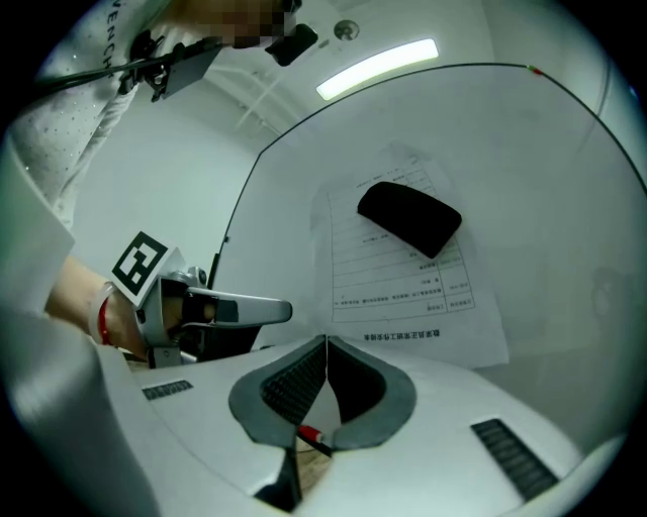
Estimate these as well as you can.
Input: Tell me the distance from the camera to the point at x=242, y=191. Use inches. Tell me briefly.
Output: Somewhere near 25.7 in.
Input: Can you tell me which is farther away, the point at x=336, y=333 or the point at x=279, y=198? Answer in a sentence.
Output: The point at x=279, y=198 is deeper.
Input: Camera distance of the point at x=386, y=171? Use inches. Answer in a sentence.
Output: It's 8.1 in away.
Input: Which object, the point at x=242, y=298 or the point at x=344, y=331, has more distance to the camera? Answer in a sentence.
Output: It's the point at x=344, y=331.
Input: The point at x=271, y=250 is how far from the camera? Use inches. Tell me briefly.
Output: Around 12.6 in.
